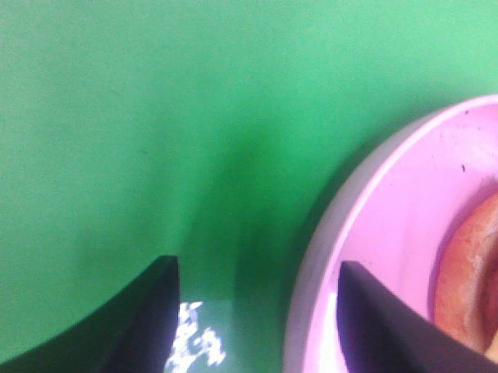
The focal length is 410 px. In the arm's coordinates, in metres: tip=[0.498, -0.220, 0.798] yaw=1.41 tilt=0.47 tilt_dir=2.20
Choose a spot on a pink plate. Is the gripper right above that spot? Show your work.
Pink plate: at (368, 245)
Going straight down, the gripper lands at: (235, 266)
Error right in the picture ≈ 0.055 m
Error up in the picture ≈ 0.004 m
Picture right, in the arm's axes = (cos(yaw), sin(yaw)) = (cos(1.41), sin(1.41)) = (0.160, 0.987)
Picture up, in the arm's axes = (-sin(yaw), cos(yaw)) = (-0.987, 0.160)
Move = error right · picture right + error up · picture up = 0.055 · (0.160, 0.987) + 0.004 · (-0.987, 0.160) = (0.005, 0.055) m
Goal = tip + move = (0.498, -0.220) + (0.005, 0.055) = (0.503, -0.165) m
Length of the move = √(0.005² + 0.055²) = 0.055 m
Lined up (within 0.02 m)? 0.055 ≥ 0.02, so no
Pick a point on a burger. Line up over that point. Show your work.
Burger: at (483, 286)
Going straight down, the gripper lands at: (235, 266)
Error right in the picture ≈ 0.104 m
Error up in the picture ≈ -0.014 m
Picture right, in the arm's axes = (cos(yaw), sin(yaw)) = (cos(1.41), sin(1.41)) = (0.160, 0.987)
Picture up, in the arm's axes = (-sin(yaw), cos(yaw)) = (-0.987, 0.160)
Move = error right · picture right + error up · picture up = 0.104 · (0.160, 0.987) + (-0.014) · (-0.987, 0.160) = (0.030, 0.100) m
Goal = tip + move = (0.498, -0.220) + (0.030, 0.100) = (0.528, -0.120) m
Length of the move = √(0.030² + 0.100²) = 0.104 m
Lined up before the move (within 0.02 m)? 0.104 ≥ 0.02, so no
